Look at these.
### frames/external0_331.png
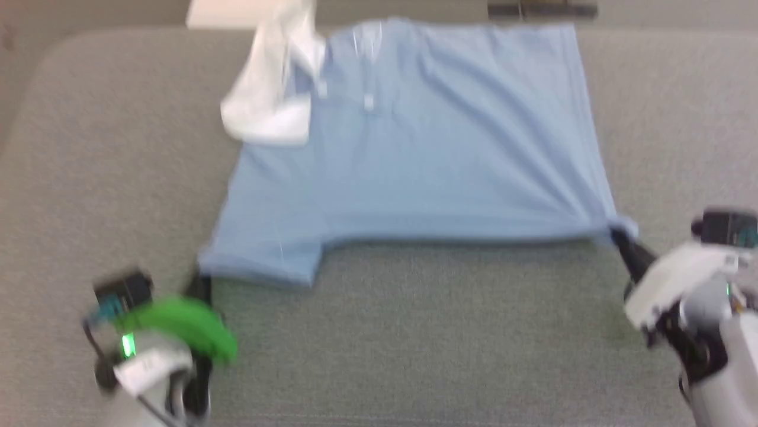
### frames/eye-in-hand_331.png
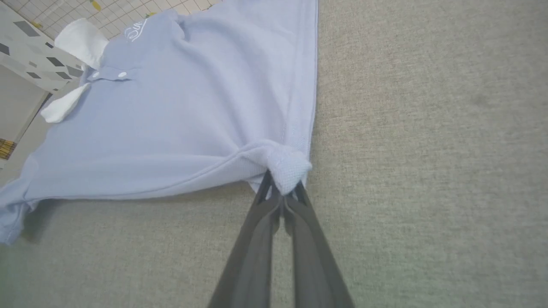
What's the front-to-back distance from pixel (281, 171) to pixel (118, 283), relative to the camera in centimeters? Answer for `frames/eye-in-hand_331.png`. Depth difference is 8.1 cm.
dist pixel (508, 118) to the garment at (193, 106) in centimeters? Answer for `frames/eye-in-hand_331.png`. Around 23.6 cm.
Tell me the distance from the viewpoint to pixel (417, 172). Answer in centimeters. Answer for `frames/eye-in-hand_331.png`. Maybe 12.3 cm.
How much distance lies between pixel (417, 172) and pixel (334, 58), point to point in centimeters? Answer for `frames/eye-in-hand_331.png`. They're about 11.6 cm apart.
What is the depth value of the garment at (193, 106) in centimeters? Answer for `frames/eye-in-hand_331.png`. Roughly 20.8 cm.
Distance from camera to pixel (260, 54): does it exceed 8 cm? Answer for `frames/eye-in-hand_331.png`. yes
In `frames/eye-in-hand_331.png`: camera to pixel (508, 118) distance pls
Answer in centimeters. I'd say 11.8 cm.
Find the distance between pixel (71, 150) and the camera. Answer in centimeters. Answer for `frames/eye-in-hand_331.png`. Around 25.1 cm.
